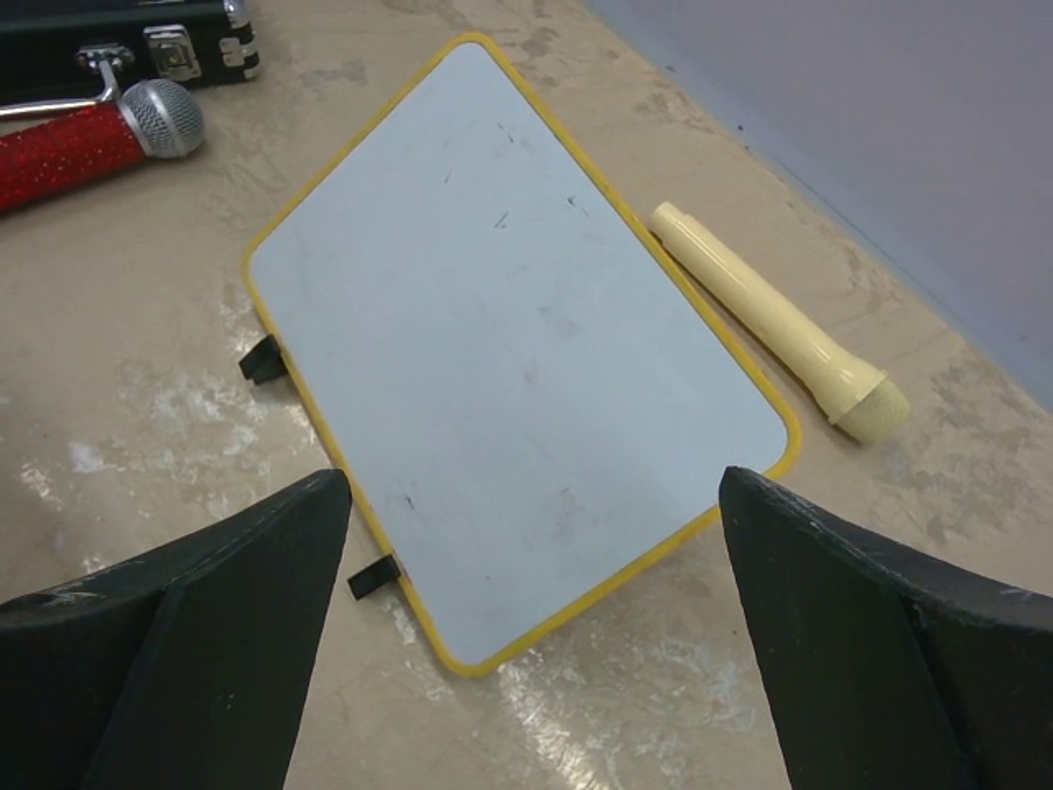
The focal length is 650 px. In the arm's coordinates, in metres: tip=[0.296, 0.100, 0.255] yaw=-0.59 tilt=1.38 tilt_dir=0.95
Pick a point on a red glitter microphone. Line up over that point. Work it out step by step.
Red glitter microphone: pixel (50, 157)
Where the gripper would land: (469, 629)
Offset right in the picture ≈ -0.286 m
Offset up in the picture ≈ 0.279 m
Picture right, in the arm's axes = (cos(yaw), sin(yaw)) = (cos(-0.59), sin(-0.59)) = (0.831, -0.556)
Picture up, in the arm's axes = (-sin(yaw), cos(yaw)) = (0.556, 0.831)
Move = offset right × picture right + offset up × picture up = -0.286 × (0.831, -0.556) + 0.279 × (0.556, 0.831) = (-0.083, 0.391) m
Target = tip + move = (0.296, 0.100) + (-0.083, 0.391) = (0.213, 0.491) m
Distance to move = √((-0.083)² + 0.391²) = 0.400 m
Lined up already (within 0.02 m)? 0.400 ≥ 0.02, so no
